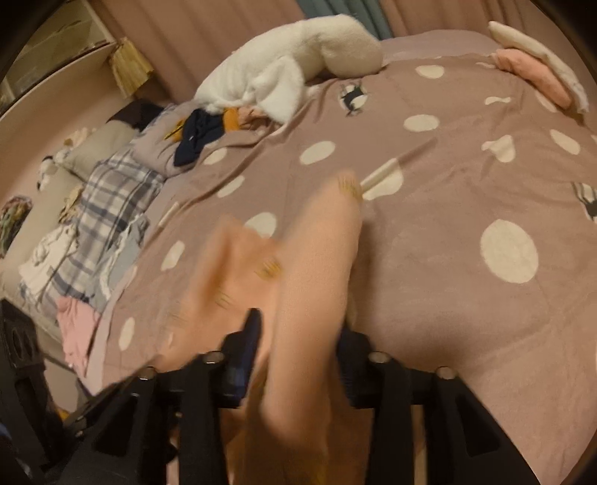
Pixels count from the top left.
For this photo, is point (307, 172) or point (113, 228) closer to the camera?
A) point (113, 228)
B) point (307, 172)
B) point (307, 172)
From where this photo was taken, how far away is point (128, 174)?
A) 66.4 cm
B) 42.6 cm
A) 66.4 cm
What's the distance between point (338, 267) and point (295, 307)?
A) 3.2 cm
B) 7.2 cm
C) 4.8 cm
D) 2.2 cm
A) 3.2 cm
From where the camera is, is point (114, 151) the more distant one compared to point (295, 307)?
A) No
B) Yes
B) Yes
How far apart, point to point, are point (113, 228) and point (307, 172)?
A) 63.8 cm
B) 131.5 cm
C) 91.6 cm
A) 63.8 cm
Tell me which of point (137, 388) and point (338, 267) is more distant from the lens.
A) point (338, 267)
B) point (137, 388)
A) point (338, 267)
What's the spatial distance between point (128, 174) and point (137, 388)?
A) 51.7 cm
B) 16.2 cm
C) 92.3 cm
D) 29.0 cm
C) 92.3 cm
